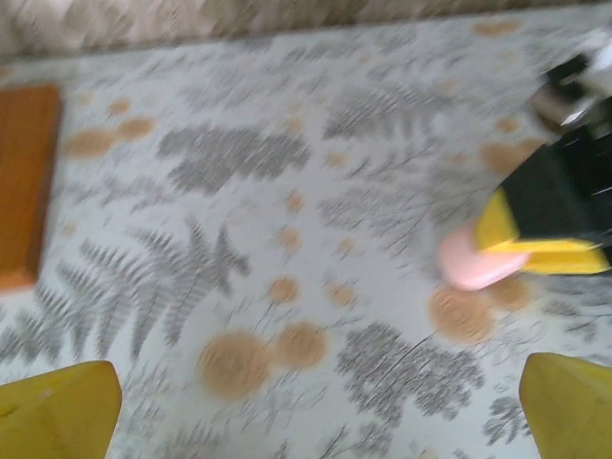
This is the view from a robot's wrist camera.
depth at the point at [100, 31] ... 43.8 cm
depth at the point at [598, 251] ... 23.7 cm
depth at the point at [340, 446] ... 20.8 cm
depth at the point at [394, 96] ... 41.6 cm
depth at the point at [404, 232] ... 30.2 cm
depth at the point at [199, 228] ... 29.4 cm
